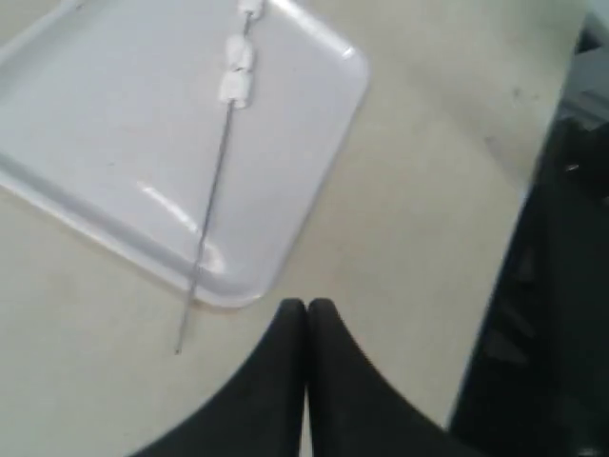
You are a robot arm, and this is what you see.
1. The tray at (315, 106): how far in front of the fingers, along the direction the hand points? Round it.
30 cm forward.
